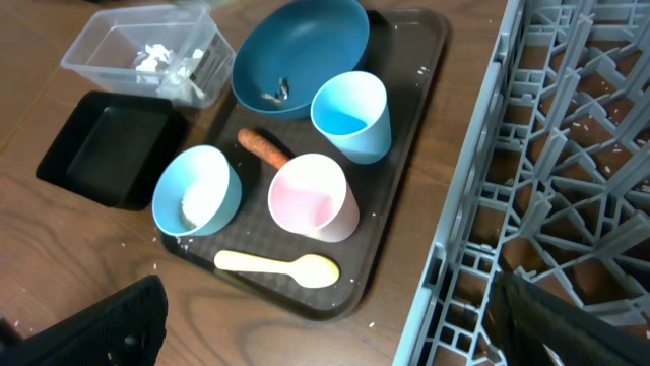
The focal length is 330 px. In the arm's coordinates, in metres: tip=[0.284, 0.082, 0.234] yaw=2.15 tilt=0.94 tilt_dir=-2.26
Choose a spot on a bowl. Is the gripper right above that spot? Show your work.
Bowl: at (199, 167)
Going straight down, the gripper lands at: (405, 325)
Gap right in the image ≈ -0.264 m
Gap up in the image ≈ 0.201 m
Image right, in the arm's axes = (cos(yaw), sin(yaw)) = (cos(2.15), sin(2.15)) = (-0.547, 0.837)
Image up, in the arm's axes = (-sin(yaw), cos(yaw)) = (-0.837, -0.547)
Move = gap right × image right + gap up × image up = -0.264 × (-0.547, 0.837) + 0.201 × (-0.837, -0.547) = (-0.024, -0.331) m
New position = tip + move = (0.284, 0.082) + (-0.024, -0.331) = (0.260, -0.249) m
Distance to move = √((-0.024)² + (-0.331)²) = 0.332 m
Lined up (within 0.02 m)? 0.332 ≥ 0.02, so no
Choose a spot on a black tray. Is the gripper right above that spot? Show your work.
Black tray: at (409, 31)
Going straight down, the gripper lands at: (405, 325)
Gap right in the image ≈ 0.028 m
Gap up in the image ≈ 0.363 m
Image right, in the arm's axes = (cos(yaw), sin(yaw)) = (cos(2.15), sin(2.15)) = (-0.547, 0.837)
Image up, in the arm's axes = (-sin(yaw), cos(yaw)) = (-0.837, -0.547)
Move = gap right × image right + gap up × image up = 0.028 × (-0.547, 0.837) + 0.363 × (-0.837, -0.547) = (-0.319, -0.175) m
New position = tip + move = (0.284, 0.082) + (-0.319, -0.175) = (-0.035, -0.093) m
Distance to move = √((-0.319)² + (-0.175)²) = 0.364 m
Lined up (within 0.02 m)? 0.364 ≥ 0.02, so no
